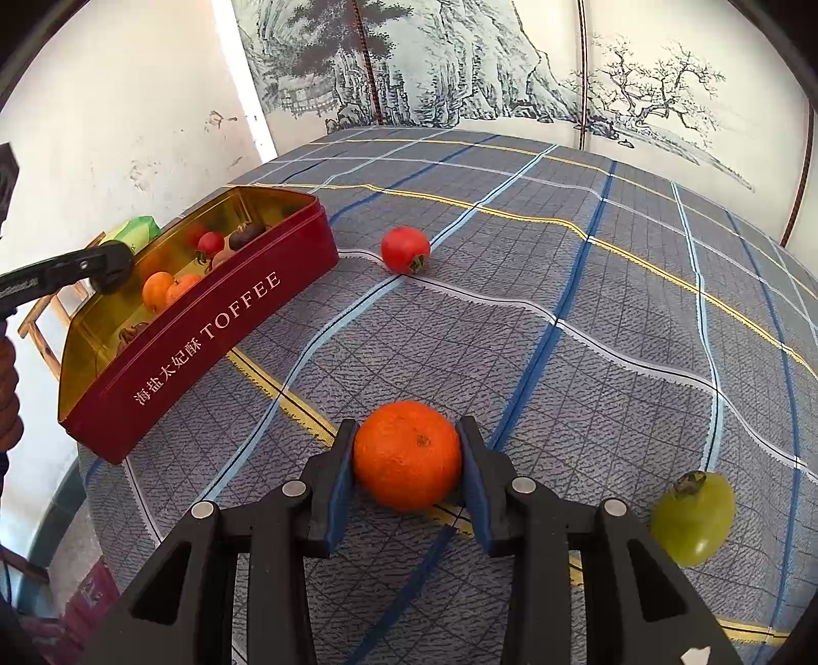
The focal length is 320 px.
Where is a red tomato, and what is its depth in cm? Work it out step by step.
Pixel: (404, 248)
Opposite edges: (381, 250), (430, 250)
Apparent size = 430 - 381 = 49 px
Real size ≈ 3.0 cm
Distance from the camera = focal length * real size / apparent size = 320 * 3.0 / 49 = 19.6 cm
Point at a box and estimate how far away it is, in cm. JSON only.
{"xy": [149, 384], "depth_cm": 13.8}
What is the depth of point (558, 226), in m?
0.220
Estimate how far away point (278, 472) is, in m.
0.123
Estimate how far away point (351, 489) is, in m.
0.097
